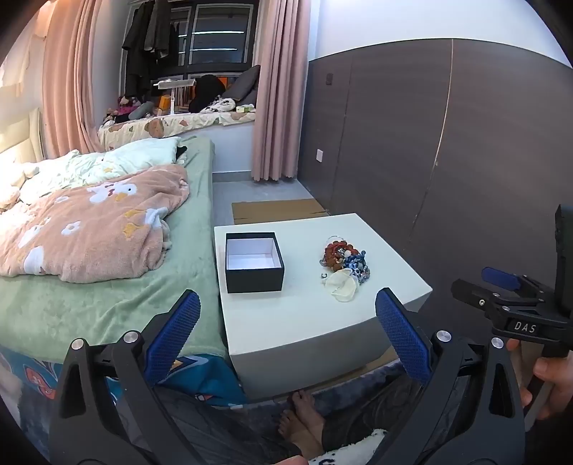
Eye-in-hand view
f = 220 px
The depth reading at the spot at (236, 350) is 12 inches.
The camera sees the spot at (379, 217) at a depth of 43 inches.
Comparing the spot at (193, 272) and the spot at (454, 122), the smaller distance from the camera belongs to the spot at (193, 272).
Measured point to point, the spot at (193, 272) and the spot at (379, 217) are 38 inches apart.
